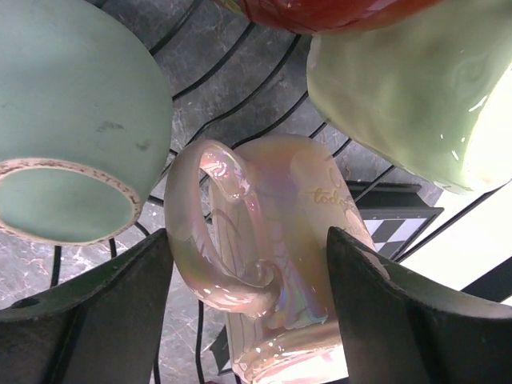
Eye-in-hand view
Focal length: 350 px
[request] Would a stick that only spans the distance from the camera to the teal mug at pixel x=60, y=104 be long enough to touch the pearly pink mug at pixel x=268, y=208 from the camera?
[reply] no
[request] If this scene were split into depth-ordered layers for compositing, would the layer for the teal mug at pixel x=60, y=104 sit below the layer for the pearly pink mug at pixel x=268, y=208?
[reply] no
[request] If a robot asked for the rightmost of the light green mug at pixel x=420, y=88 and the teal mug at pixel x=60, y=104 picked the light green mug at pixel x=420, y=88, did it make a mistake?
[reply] no
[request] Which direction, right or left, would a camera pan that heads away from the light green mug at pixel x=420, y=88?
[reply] left
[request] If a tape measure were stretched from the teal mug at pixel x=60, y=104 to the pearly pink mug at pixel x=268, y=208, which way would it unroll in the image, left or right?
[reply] right
